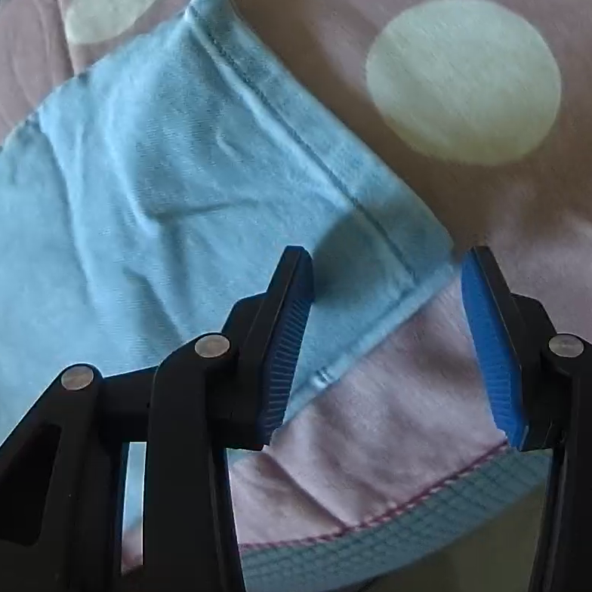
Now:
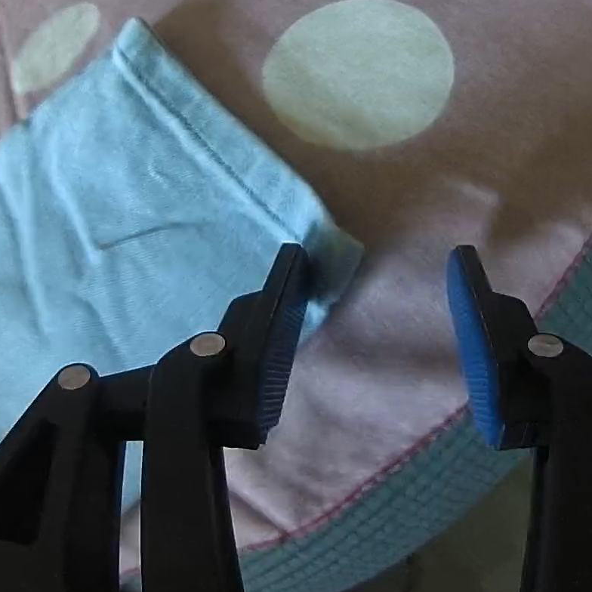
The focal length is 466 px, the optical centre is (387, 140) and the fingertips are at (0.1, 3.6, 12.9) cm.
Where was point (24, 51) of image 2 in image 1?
out of view
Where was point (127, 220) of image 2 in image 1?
[188, 190]
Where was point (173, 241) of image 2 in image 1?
[244, 219]
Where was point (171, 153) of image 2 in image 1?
[243, 125]
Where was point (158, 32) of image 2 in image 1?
out of view
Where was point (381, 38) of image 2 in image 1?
[490, 47]
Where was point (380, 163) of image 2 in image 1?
[487, 181]
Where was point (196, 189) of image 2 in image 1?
[271, 166]
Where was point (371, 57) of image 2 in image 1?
[480, 66]
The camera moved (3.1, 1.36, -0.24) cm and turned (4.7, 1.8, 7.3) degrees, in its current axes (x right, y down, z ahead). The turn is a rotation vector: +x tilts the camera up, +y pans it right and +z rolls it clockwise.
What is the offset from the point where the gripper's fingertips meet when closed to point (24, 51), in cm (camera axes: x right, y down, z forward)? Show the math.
In image 1: out of view, so can't triangulate
Estimated depth ~ 21.7 cm
Right of the camera ~ -22.2 cm
Down from the camera ~ -5.4 cm
Offset = (right, down, depth) - fingertips = (-22.2, -5.4, 21.7) - (0.1, 3.6, 12.9) = (-22.3, -9.0, 8.8) cm
Between the fingers? no
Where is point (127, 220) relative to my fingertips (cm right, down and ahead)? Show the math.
In image 1: (188, 190)
Lens distortion: too large to triangulate
Estimated depth ~ 14.1 cm
Right of the camera ~ -8.9 cm
Down from the camera ~ 2.7 cm
Offset = (right, down, depth) - fingertips = (-8.9, 2.7, 14.1) - (0.1, 3.6, 12.9) = (-9.0, -0.9, 1.2) cm
Between the fingers? no
